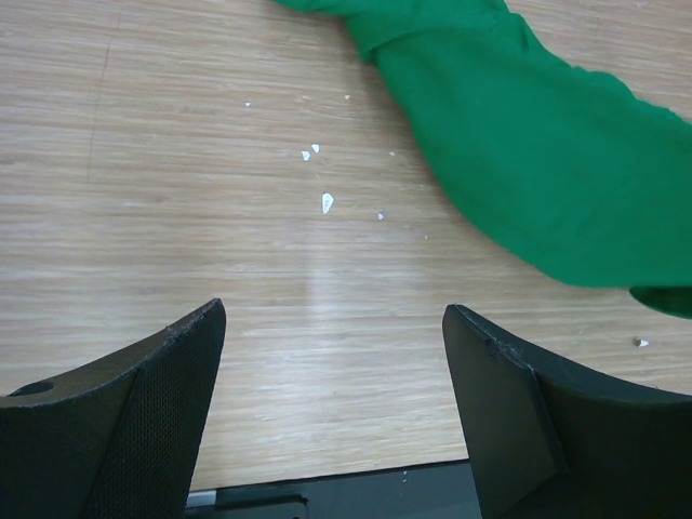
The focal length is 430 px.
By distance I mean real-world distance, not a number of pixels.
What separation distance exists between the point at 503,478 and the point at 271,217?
269mm

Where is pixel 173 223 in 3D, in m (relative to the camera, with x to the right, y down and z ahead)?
(-0.130, -0.029, 0.317)

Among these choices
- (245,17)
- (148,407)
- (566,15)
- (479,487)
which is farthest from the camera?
(566,15)

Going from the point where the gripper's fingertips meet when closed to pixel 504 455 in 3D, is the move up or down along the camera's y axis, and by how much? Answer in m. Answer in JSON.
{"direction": "down", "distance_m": 0.026}

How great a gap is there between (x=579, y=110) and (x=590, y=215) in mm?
75

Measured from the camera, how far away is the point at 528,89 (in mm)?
290

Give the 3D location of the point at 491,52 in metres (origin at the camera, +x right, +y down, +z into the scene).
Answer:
(0.098, -0.142, 0.285)

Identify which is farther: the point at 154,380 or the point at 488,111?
the point at 488,111

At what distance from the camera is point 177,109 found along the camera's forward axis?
318 millimetres

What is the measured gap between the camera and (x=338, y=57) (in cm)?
34.8

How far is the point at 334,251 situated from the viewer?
1.135 feet

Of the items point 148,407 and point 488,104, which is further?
point 488,104

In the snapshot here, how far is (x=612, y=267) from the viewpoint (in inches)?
12.45

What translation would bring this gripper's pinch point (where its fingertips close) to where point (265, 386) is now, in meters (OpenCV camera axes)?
(-0.060, 0.079, 0.183)

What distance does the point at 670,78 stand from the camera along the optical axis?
17.03 inches

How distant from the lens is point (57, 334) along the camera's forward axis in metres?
0.297

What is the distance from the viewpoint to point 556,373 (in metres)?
0.085

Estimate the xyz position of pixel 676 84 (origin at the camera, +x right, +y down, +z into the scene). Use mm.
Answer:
(340, -183, 434)

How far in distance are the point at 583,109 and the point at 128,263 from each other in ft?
1.125

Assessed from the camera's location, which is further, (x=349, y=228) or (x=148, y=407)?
(x=349, y=228)

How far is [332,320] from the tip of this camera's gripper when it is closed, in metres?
0.198

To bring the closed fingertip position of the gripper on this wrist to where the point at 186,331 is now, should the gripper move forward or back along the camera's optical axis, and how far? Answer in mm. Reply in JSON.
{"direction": "back", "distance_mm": 36}

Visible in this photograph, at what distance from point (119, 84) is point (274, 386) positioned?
25.4cm

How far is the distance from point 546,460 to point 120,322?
1.004 ft

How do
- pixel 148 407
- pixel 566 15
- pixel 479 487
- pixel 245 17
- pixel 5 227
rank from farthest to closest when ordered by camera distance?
pixel 566 15 → pixel 245 17 → pixel 5 227 → pixel 479 487 → pixel 148 407

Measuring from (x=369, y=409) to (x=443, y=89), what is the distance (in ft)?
0.842

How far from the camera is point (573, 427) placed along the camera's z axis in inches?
2.70
